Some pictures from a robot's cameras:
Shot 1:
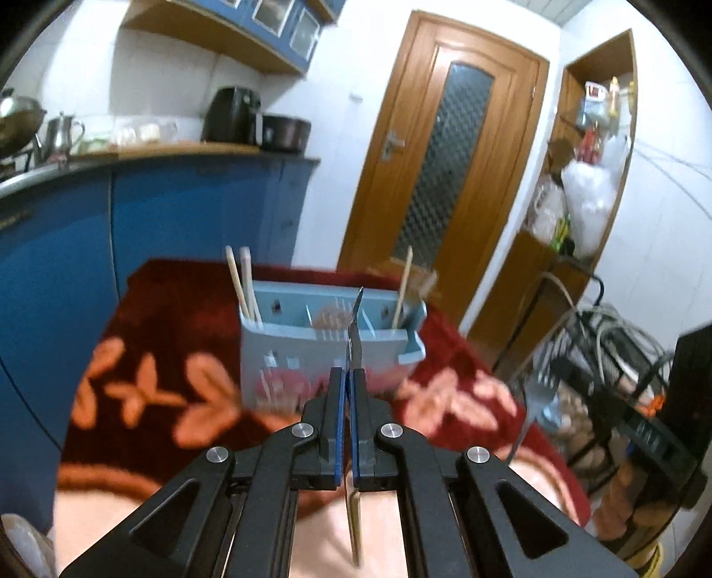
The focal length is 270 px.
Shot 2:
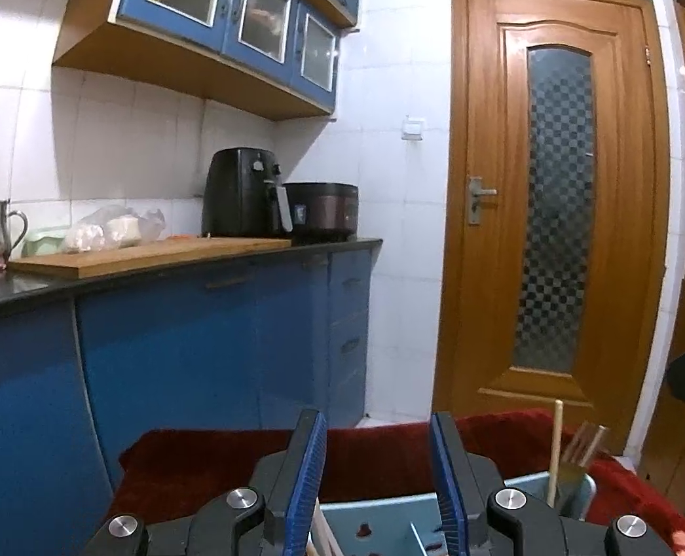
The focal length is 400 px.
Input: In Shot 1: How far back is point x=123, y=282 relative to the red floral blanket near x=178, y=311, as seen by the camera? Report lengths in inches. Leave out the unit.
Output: 7.0
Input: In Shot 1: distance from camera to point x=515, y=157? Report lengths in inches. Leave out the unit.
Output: 45.3
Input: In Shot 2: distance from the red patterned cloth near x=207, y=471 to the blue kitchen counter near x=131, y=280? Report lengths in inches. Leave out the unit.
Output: 14.1
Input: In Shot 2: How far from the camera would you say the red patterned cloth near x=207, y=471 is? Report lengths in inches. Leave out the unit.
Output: 15.2
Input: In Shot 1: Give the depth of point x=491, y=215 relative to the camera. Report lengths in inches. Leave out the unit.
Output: 52.6
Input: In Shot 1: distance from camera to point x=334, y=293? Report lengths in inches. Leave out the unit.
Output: 10.7
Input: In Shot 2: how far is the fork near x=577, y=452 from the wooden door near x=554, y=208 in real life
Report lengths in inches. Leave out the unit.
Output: 51.7
